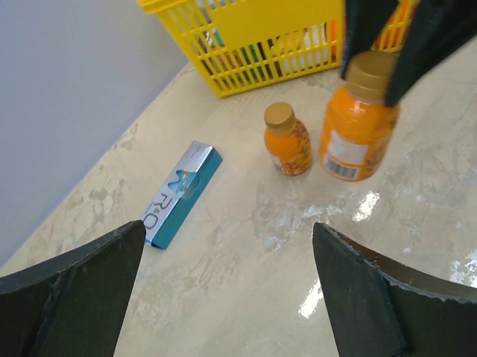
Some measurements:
[request] Suppose a life-size photo of the bottle at (358, 126) is scaled to the real-world size of the brownish cap at (370, 71). Does it get reduced?
[reply] yes
[request] Viewed upside down, would the bottle at (358, 126) look higher in the photo than the brownish cap at (370, 71)?
[reply] yes
[request] In a smallest-to-largest lineup, would putting the brownish cap at (370, 71) after the bottle at (358, 126) be a mistake?
[reply] yes
